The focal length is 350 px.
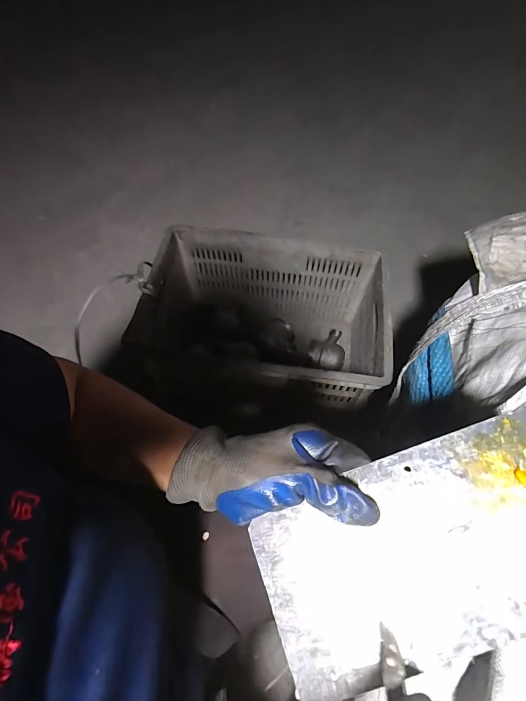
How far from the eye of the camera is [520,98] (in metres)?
1.07

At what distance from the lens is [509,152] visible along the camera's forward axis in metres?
1.18

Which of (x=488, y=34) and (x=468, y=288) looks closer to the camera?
(x=468, y=288)

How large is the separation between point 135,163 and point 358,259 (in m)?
0.96

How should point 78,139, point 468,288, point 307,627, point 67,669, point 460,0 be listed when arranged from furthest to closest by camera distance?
point 78,139
point 460,0
point 468,288
point 307,627
point 67,669

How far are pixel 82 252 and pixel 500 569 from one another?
1.17 meters

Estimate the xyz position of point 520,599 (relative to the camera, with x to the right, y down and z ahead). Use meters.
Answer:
(0.156, 0.150, 0.210)

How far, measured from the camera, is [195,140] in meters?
1.09

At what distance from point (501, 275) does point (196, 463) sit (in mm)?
482

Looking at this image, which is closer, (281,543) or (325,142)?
(281,543)

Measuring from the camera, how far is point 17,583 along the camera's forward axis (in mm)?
145

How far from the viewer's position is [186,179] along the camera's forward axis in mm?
1201

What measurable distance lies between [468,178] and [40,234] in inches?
56.66

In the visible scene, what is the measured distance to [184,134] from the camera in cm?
109.7

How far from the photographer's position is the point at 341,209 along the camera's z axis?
3.992ft

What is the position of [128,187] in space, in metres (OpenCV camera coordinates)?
(-0.510, -0.616, 1.317)

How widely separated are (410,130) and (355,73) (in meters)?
0.28

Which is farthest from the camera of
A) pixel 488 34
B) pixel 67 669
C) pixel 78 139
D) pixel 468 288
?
pixel 78 139

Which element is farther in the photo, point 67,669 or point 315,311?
point 315,311

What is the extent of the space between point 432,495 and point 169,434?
196 millimetres

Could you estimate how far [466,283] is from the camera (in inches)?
20.74

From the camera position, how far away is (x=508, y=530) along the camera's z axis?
219mm

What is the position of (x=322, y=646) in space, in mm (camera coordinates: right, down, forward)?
(37, 186, 218)
